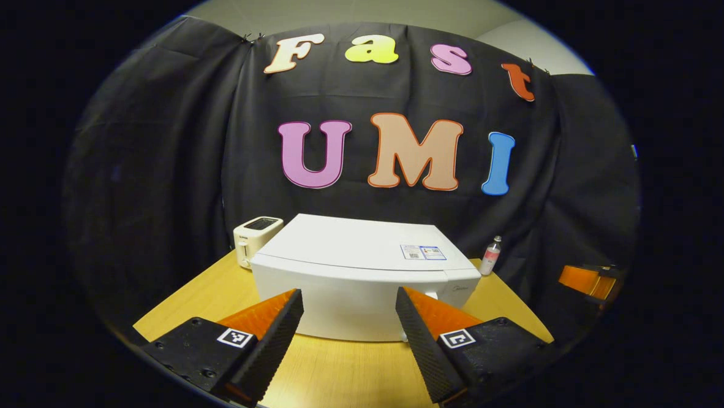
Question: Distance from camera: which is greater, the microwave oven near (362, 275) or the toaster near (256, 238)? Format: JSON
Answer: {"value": "toaster"}

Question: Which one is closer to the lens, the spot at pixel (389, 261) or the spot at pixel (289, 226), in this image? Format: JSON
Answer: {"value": "spot at pixel (389, 261)"}

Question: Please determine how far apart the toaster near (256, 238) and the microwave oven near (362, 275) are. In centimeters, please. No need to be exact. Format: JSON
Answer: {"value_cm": 44}

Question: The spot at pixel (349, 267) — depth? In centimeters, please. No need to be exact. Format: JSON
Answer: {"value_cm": 28}

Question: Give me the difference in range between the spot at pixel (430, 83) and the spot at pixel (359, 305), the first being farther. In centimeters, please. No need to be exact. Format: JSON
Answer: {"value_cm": 36}

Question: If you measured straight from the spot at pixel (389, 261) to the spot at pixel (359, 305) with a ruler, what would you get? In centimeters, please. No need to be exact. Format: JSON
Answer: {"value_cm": 10}

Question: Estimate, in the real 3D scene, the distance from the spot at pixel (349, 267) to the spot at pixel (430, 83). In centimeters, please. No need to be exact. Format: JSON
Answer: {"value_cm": 83}

